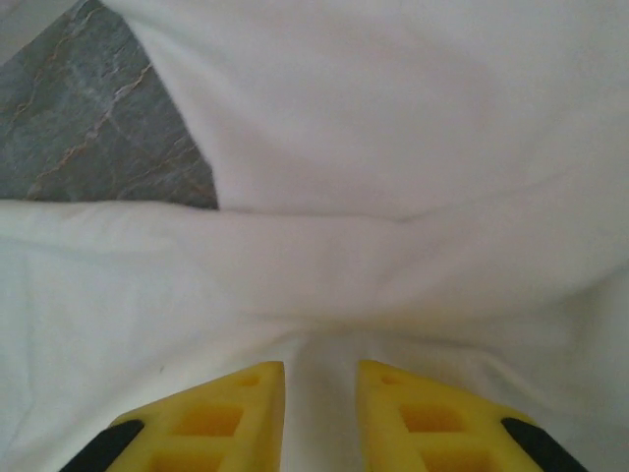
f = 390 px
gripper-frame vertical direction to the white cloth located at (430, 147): up
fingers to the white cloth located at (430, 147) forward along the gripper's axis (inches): 1.1
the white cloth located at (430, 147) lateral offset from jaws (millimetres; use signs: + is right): +28
